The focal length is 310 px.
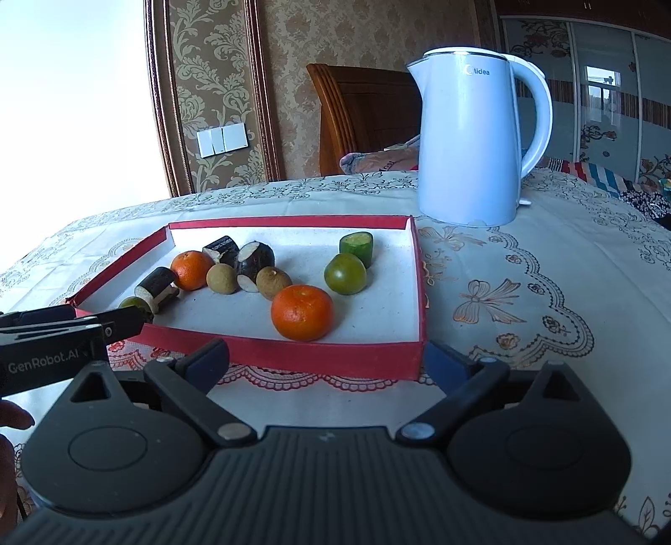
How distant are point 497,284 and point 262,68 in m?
1.075

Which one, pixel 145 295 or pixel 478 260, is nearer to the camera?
pixel 145 295

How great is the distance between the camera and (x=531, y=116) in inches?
102.81

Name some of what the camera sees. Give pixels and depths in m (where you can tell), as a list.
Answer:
- longans (274, 283)
- wooden headboard (361, 113): 1.230 m
- green tomato (345, 273): 0.249 m

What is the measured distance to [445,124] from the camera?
34.5 centimetres

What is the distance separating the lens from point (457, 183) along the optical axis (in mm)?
362

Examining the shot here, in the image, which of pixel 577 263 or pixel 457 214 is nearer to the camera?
pixel 577 263

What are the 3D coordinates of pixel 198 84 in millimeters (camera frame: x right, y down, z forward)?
(-410, -587, 830)

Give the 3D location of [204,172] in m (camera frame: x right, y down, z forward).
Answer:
(-0.404, -0.308, 0.953)

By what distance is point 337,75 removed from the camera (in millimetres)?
1149

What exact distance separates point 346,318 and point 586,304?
0.718ft

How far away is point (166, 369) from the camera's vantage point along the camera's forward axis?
7.8 centimetres

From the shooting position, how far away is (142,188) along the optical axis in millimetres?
862

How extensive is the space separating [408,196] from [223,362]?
1.436 feet

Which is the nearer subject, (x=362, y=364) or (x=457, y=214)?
(x=362, y=364)

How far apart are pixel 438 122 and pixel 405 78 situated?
4.597 feet

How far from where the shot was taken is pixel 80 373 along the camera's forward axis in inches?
2.55

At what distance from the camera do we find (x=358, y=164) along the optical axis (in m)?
1.129
